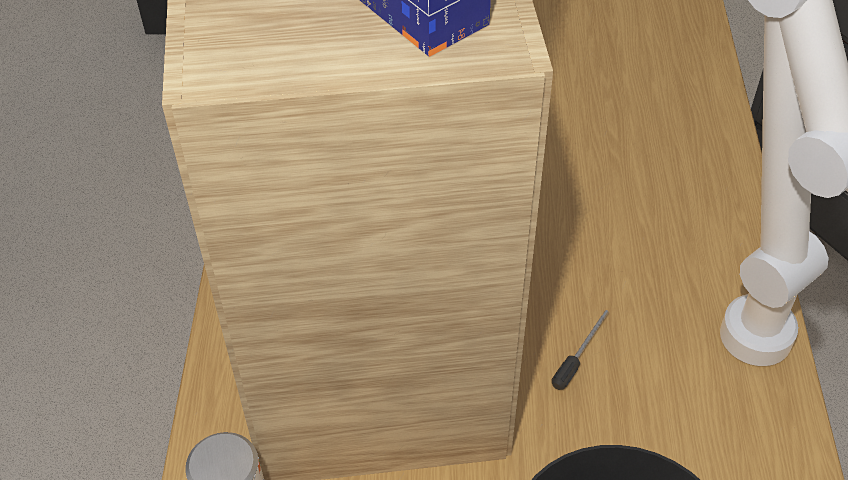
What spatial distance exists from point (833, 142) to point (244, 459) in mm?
587

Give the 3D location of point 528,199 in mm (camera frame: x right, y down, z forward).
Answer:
(78, -30, 800)

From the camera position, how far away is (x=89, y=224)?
2165 mm

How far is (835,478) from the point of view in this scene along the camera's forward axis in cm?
109.0

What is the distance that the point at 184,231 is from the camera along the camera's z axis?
215.1 centimetres

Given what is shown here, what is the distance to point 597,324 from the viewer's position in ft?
3.941

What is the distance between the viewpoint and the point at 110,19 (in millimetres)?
2585

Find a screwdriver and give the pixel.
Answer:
(573, 361)

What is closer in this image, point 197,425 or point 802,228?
point 802,228

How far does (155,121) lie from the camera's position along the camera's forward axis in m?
2.356

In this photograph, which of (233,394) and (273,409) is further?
(233,394)

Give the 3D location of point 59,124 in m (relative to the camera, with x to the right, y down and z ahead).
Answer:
(-0.800, -0.254, 2.352)

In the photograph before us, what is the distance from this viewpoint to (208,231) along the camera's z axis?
0.785 m

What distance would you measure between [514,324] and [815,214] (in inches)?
53.48

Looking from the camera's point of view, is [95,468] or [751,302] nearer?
[751,302]

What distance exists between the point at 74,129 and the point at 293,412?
1550 mm

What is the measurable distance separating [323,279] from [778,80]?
0.441m

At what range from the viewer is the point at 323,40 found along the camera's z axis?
0.733 m
